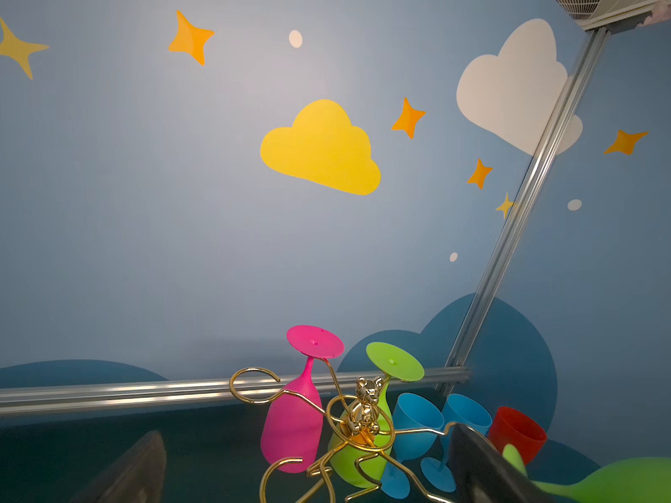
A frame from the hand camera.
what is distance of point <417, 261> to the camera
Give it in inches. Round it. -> 29
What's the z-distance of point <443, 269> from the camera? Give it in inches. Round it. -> 31
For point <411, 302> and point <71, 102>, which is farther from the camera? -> point <411, 302>
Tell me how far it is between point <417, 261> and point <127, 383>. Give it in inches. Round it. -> 26
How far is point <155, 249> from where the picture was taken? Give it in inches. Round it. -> 18
